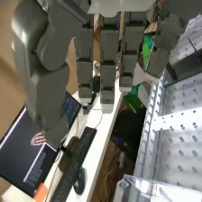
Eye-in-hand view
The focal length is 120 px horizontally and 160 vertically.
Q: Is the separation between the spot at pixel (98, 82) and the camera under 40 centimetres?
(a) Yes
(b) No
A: (b)
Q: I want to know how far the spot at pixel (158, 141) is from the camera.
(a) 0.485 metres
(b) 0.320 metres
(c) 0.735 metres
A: (b)
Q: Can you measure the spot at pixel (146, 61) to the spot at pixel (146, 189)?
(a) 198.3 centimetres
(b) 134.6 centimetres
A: (a)
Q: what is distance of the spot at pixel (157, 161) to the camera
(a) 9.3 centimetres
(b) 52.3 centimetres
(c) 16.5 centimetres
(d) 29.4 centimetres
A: (d)
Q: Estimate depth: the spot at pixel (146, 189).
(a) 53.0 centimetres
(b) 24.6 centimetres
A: (b)
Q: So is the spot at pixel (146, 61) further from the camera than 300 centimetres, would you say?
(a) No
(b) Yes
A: (a)
